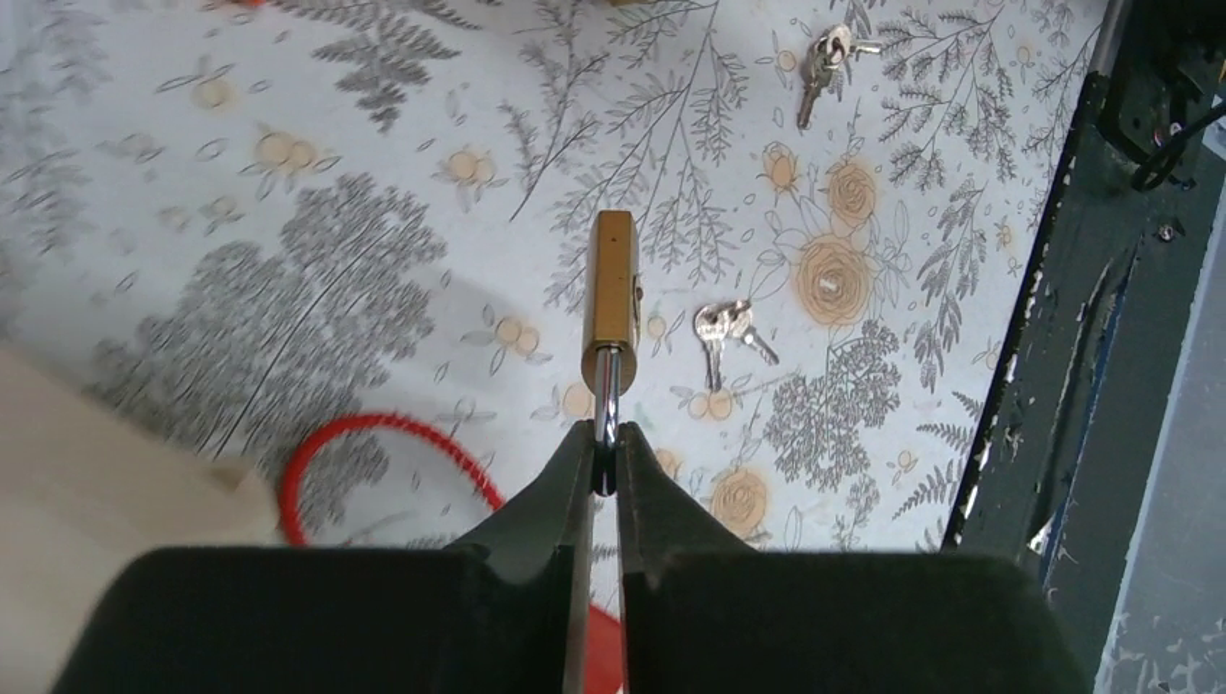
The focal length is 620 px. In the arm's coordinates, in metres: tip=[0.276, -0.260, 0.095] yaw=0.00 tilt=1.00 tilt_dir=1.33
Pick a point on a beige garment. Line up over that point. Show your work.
Beige garment: pixel (109, 495)
Where the gripper would land: (530, 422)
Gap right in the image ~ -0.111 m
Gap up in the image ~ -0.015 m
Image right, in the arm's axes = (cos(yaw), sin(yaw)) = (cos(0.00), sin(0.00)) = (1.000, 0.000)
Image up, in the arm's axes = (-sin(yaw), cos(yaw)) = (0.000, 1.000)
Move = gap right * image right + gap up * image up = -0.111 * (1.000, 0.000) + (-0.015) * (0.000, 1.000) = (-0.111, -0.015) m
New position = tip + move = (0.276, -0.260) + (-0.111, -0.015) = (0.165, -0.275) m
Length of the move = sqrt((-0.111)**2 + (-0.015)**2) = 0.112 m
Already lined up (within 0.02 m)? 0.112 >= 0.02, so no
